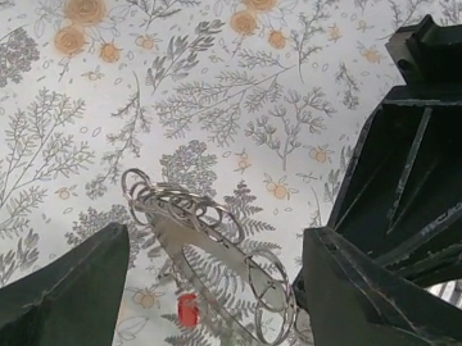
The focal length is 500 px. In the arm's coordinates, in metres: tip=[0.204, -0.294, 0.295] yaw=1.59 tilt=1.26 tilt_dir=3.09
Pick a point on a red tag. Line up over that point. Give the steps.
Red tag: at (189, 313)
Spot straight below the gripper: (143, 320)
Error right in the image ≈ 0.036 m
Error up in the image ≈ 0.005 m
Image right, in the arm's axes = (cos(yaw), sin(yaw)) = (cos(1.59), sin(1.59)) = (-0.019, 1.000)
Image up, in the arm's axes = (-sin(yaw), cos(yaw)) = (-1.000, -0.019)
Move = error right × image right + error up × image up = 0.036 × (-0.019, 1.000) + 0.005 × (-1.000, -0.019) = (-0.006, 0.036) m
New position = tip + move = (0.204, -0.294) + (-0.006, 0.036) = (0.198, -0.258) m
Length of the move = √((-0.006)² + 0.036²) = 0.036 m
Lined up before the move (within 0.02 m)? 0.036 ≥ 0.02, so no
